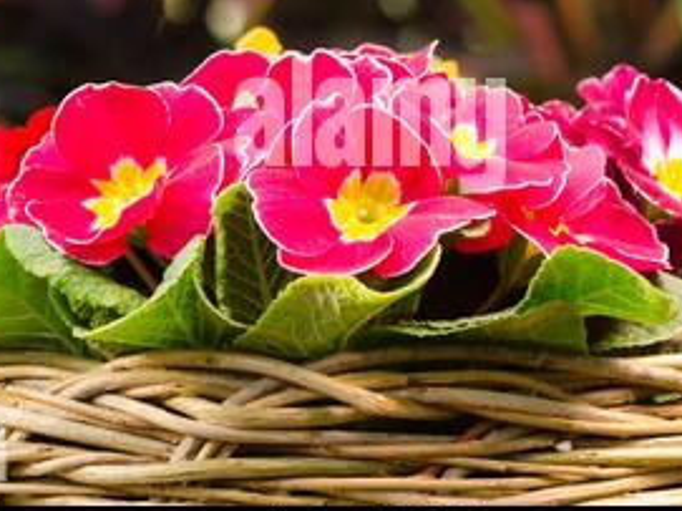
the pink primrose flower at [353, 192]_width = 5 cm
